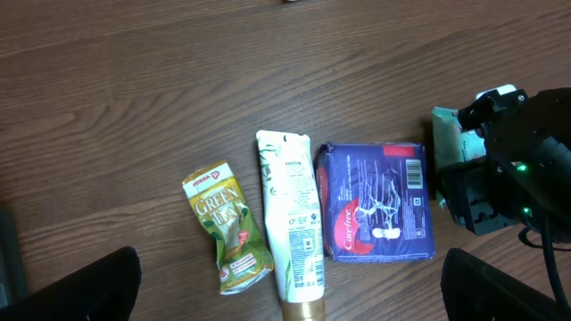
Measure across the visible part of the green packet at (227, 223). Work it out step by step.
Physical size ≈ 12.9 cm
Endpoints: (207, 167), (250, 285)
Apparent size = √((250 - 207)² + (285 - 167)²) = 126 px
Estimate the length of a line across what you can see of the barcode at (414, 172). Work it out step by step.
Physical size ≈ 3.2 cm
Endpoints: (414, 160), (414, 188)
Apparent size = 188 - 160 = 28 px
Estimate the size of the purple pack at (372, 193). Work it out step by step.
Physical size ≈ 12.6 cm
Endpoints: (368, 145), (380, 262)
Apparent size = √((380 - 368)² + (262 - 145)²) = 118 px
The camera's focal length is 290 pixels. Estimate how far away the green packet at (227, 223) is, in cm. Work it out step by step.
Distance from the camera = focal length · physical size / apparent size = 290 · 12.9 / 126 = 29.7 cm
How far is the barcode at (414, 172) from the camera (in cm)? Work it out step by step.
Distance from the camera = focal length · physical size / apparent size = 290 · 3.2 / 28 = 33.1 cm
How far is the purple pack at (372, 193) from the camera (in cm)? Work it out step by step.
Distance from the camera = focal length · physical size / apparent size = 290 · 12.6 / 118 = 31.0 cm
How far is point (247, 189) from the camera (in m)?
0.35
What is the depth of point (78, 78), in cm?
34.6
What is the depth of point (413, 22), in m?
0.41
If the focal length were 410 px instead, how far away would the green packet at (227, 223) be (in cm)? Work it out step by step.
Distance from the camera = focal length · physical size / apparent size = 410 · 12.9 / 126 = 42.0 cm
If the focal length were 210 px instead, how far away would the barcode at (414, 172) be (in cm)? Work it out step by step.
Distance from the camera = focal length · physical size / apparent size = 210 · 3.2 / 28 = 24.0 cm
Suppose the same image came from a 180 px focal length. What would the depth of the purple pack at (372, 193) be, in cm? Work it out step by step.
Distance from the camera = focal length · physical size / apparent size = 180 · 12.6 / 118 = 19.2 cm
